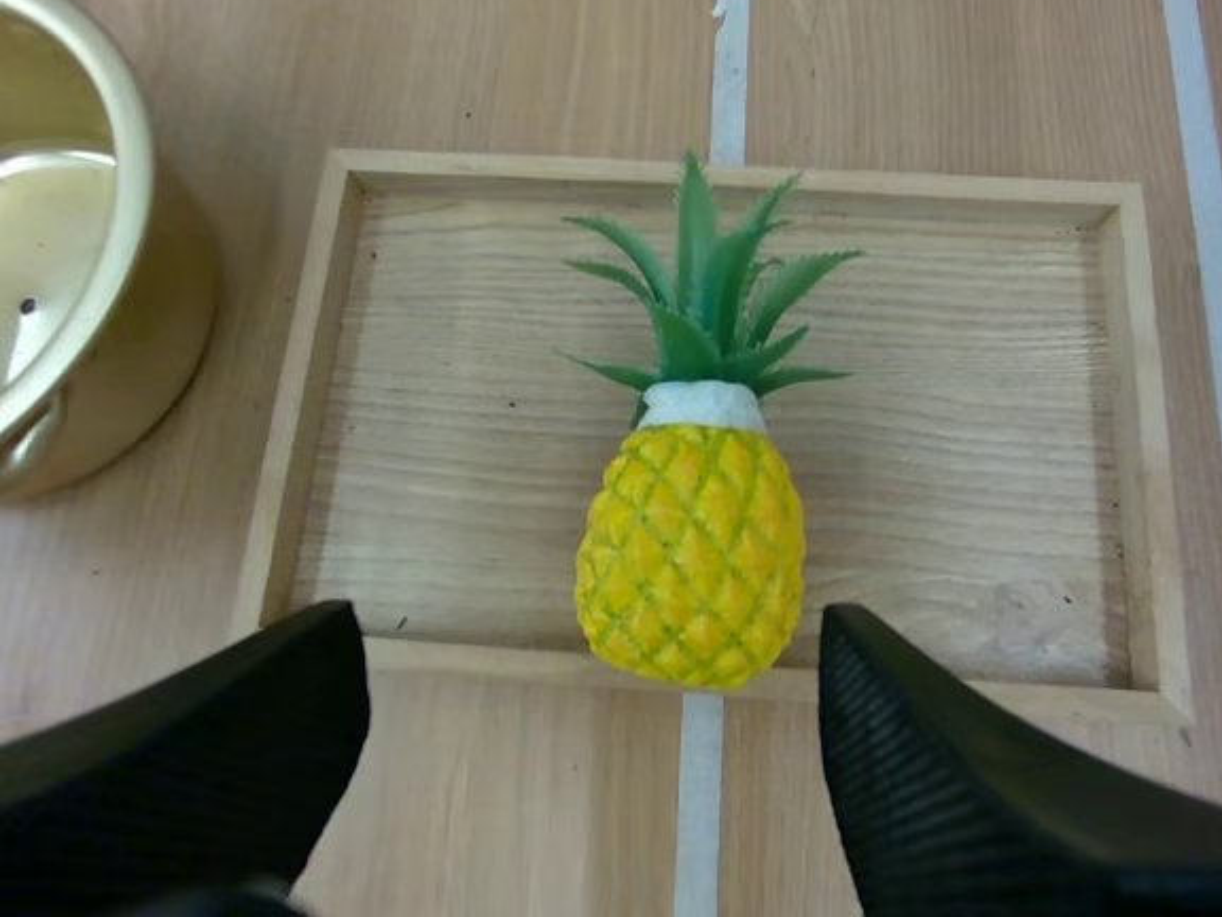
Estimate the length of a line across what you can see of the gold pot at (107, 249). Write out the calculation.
Physical span ≈ 12.3 cm
Edges: (108, 39), (108, 461)
Apparent span = 461 - 39 = 422 px
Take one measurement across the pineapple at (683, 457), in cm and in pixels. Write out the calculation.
Physical span ≈ 11.3 cm
Edges: (653, 676), (716, 222)
Apparent span = √((716 - 653)² + (676 - 222)²) = 458 px
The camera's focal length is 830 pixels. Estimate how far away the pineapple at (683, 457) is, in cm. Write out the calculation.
Distance = focal length · physical span / apparent span = 830 · 11.3 / 458 = 20.5 cm
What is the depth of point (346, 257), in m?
0.267
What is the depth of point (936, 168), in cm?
28.3
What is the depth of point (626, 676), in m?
0.220
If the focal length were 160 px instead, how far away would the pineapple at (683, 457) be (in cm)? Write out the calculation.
Distance = focal length · physical span / apparent span = 160 · 11.3 / 458 = 3.9 cm
